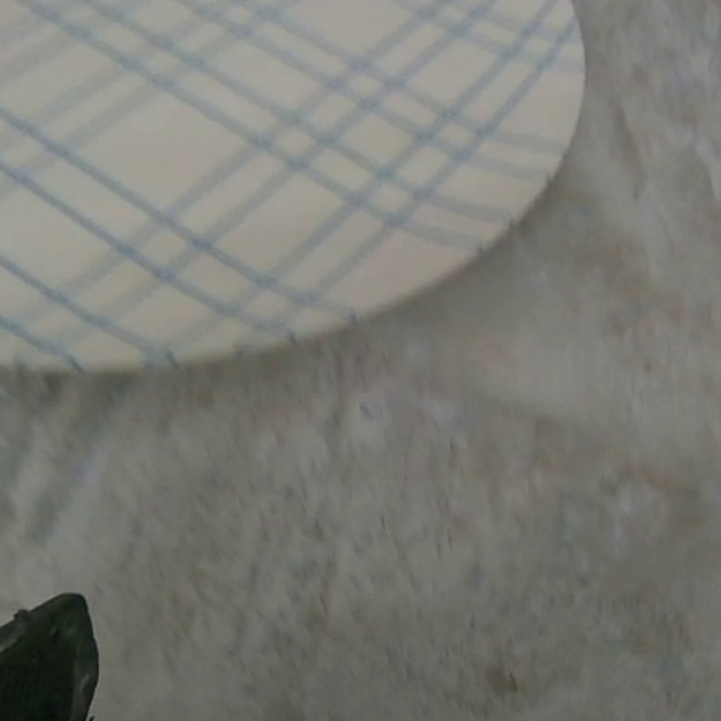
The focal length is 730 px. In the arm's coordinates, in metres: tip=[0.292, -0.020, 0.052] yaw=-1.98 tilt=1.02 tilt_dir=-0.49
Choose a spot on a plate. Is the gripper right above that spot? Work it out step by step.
Plate: pixel (170, 125)
Going straight down, the gripper lands at: (417, 689)
Offset right in the picture ≈ -0.070 m
Offset up in the picture ≈ 0.135 m
Picture right, in the arm's axes = (cos(yaw), sin(yaw)) = (cos(-1.98), sin(-1.98)) = (-0.398, -0.917)
Picture up, in the arm's axes = (-sin(yaw), cos(yaw)) = (0.917, -0.398)
Move = offset right × picture right + offset up × picture up = -0.070 × (-0.398, -0.917) + 0.135 × (0.917, -0.398) = (0.152, 0.010) m
Target = tip + move = (0.292, -0.020) + (0.152, 0.010) = (0.444, -0.010) m
Length of the move = √(0.152² + 0.010²) = 0.152 m
Lined up (within 0.02 m)? 0.152 ≥ 0.02, so no
